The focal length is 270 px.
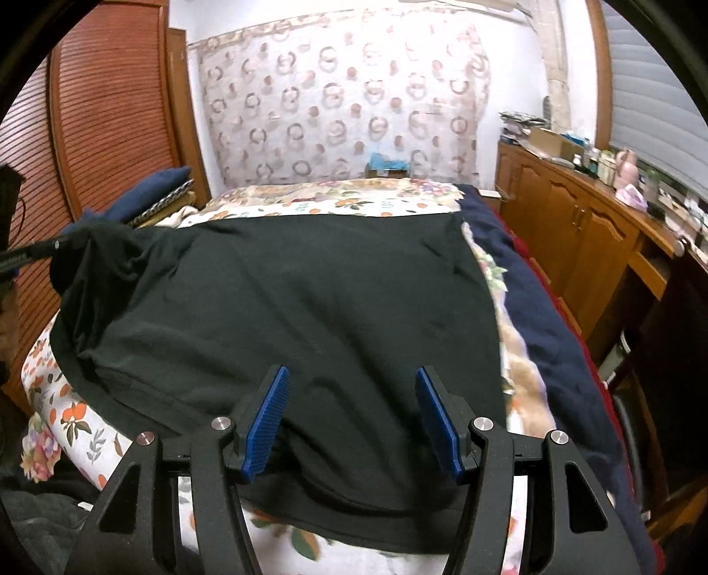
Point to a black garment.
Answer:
(283, 310)

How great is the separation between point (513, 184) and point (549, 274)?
2.384ft

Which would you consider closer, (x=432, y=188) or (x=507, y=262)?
(x=507, y=262)

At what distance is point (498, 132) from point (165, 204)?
83.93 inches

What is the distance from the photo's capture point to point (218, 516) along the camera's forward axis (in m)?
0.039

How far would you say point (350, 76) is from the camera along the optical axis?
141.6 cm

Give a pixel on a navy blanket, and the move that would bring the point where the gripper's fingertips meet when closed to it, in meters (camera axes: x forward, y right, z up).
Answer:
(553, 332), offset (0.358, 0.454, -0.032)

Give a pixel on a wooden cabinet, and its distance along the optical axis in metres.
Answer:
(575, 230), 0.904 metres

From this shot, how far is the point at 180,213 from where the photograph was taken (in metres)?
0.414

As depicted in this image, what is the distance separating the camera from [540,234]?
1.232 m

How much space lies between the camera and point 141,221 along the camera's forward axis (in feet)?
1.094

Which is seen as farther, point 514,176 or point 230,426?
point 514,176

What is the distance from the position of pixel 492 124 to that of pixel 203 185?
2303 mm

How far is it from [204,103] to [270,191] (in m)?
1.326

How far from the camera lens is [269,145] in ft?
5.858

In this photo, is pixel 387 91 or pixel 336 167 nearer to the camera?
pixel 387 91

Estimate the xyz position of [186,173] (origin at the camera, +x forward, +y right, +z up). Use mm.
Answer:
(405, -309, 242)

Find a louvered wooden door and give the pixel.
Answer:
(111,124)

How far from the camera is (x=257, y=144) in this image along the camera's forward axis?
1.779 m

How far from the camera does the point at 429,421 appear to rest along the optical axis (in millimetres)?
89

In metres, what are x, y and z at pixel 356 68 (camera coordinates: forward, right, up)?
(1.373, 0.042, 1.613)

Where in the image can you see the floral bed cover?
[310,204]
